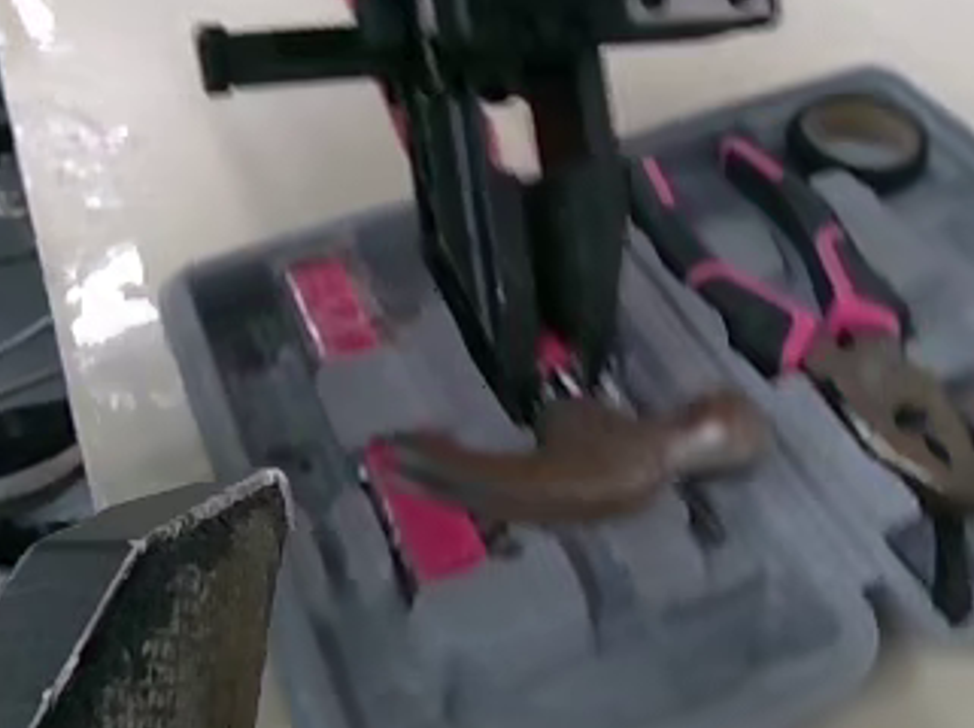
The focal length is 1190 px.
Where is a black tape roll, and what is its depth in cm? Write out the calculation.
Location: (860, 141)
Endpoints: (790, 121), (926, 155)
Size in pixels = √((926 - 790)² + (155 - 121)²) = 140 px
Real size ≈ 4.4 cm
Depth = focal length × real size / size in pixels = 1190 × 4.4 / 140 = 37.4 cm
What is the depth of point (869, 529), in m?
0.274
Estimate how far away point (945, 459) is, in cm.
28.9
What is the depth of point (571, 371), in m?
0.253
